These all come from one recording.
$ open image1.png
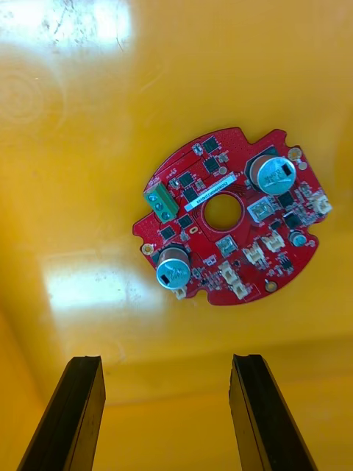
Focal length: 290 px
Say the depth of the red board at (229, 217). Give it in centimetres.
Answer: 14.9 cm.
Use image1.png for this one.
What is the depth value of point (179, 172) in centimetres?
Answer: 13.6 cm.
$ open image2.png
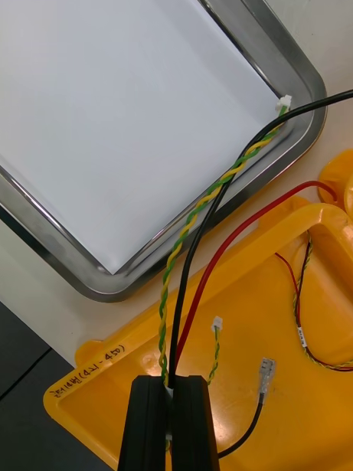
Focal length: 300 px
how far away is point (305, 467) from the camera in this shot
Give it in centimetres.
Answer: 36.3 cm.
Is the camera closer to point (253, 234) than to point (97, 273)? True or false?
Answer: True.
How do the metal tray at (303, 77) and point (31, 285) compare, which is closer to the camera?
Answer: The metal tray at (303, 77).
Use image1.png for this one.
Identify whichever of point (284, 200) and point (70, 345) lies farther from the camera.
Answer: Point (70, 345).
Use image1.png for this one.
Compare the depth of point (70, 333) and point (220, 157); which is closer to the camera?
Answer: Point (220, 157).
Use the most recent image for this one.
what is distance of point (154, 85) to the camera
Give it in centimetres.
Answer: 24.3 cm.
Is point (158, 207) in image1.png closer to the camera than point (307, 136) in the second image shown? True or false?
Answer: True.
